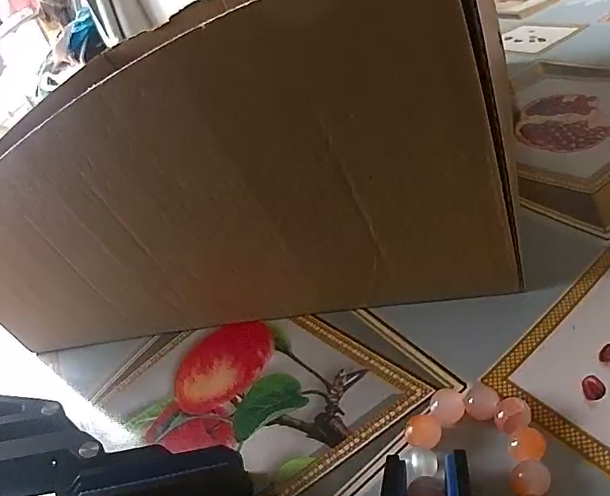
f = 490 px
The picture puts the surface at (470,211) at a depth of 12.5 centimetres.
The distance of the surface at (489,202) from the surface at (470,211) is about 0.6 centimetres.
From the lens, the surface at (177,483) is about 11.6 centimetres away.
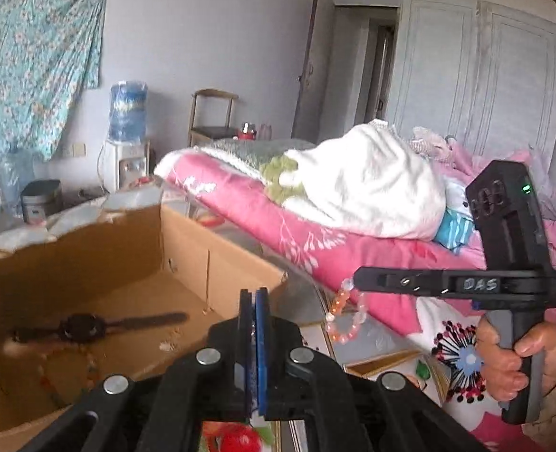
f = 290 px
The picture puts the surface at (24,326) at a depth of 23.4 centimetres.
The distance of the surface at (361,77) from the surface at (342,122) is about 60.2 centimetres.
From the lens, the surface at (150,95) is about 168.8 centimetres away.
